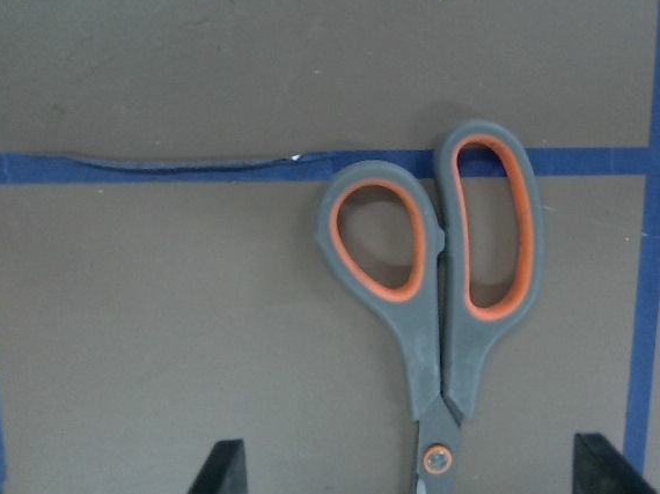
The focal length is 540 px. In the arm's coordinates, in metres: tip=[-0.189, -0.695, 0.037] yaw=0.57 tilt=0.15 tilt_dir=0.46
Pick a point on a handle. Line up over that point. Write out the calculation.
Handle: at (475, 326)
Spot straight below the gripper: (383, 399)
Offset right in the picture ≈ 0.032 m
Offset up in the picture ≈ 0.027 m
Picture right, in the arm's axes = (cos(yaw), sin(yaw)) = (cos(0.57), sin(0.57)) = (0.842, 0.540)
Picture up, in the arm's axes = (-sin(yaw), cos(yaw)) = (-0.540, 0.842)
Move = offset right × picture right + offset up × picture up = 0.032 × (0.842, 0.540) + 0.027 × (-0.540, 0.842) = (0.012, 0.040) m
New position = tip + move = (-0.189, -0.695) + (0.012, 0.040) = (-0.177, -0.655) m
Length of the move = √(0.012² + 0.040²) = 0.042 m
Already lined up (within 0.02 m)? 0.042 ≥ 0.02, so no
